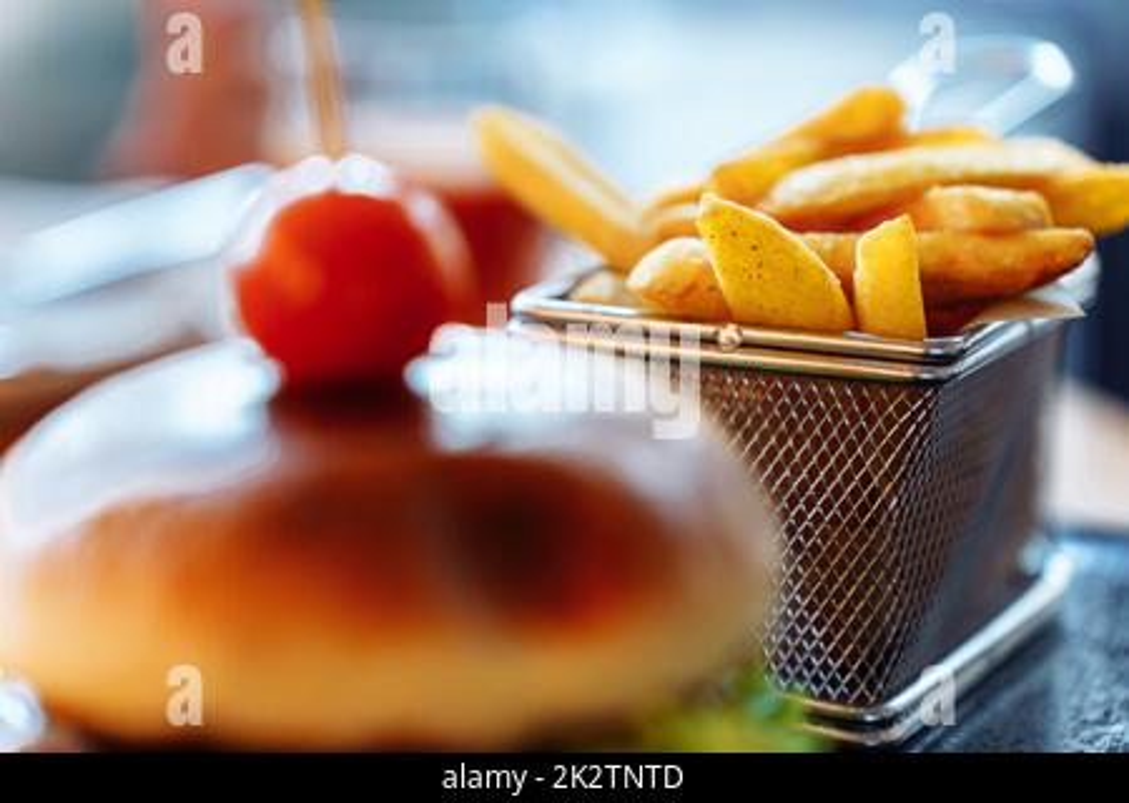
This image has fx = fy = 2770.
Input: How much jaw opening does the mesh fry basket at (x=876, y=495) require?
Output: 10.7 cm
